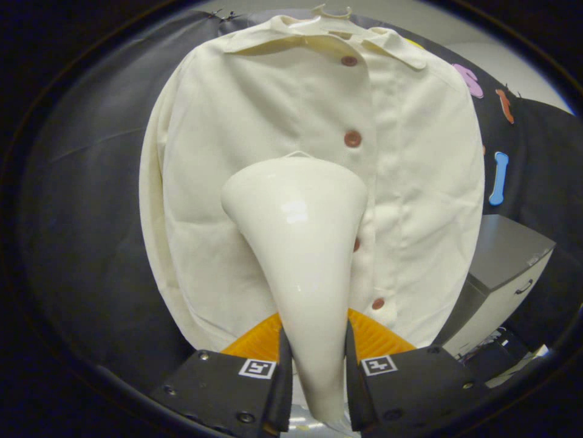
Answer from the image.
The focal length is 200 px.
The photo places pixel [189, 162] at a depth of 6.1 in.
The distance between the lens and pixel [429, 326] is 7.4 in.
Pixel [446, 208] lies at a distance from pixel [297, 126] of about 6.7 in.
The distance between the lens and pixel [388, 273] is 6.8 in.
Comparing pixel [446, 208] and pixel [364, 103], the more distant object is pixel [446, 208].
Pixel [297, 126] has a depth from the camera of 5.8 in.
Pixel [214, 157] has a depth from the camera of 6.0 in.
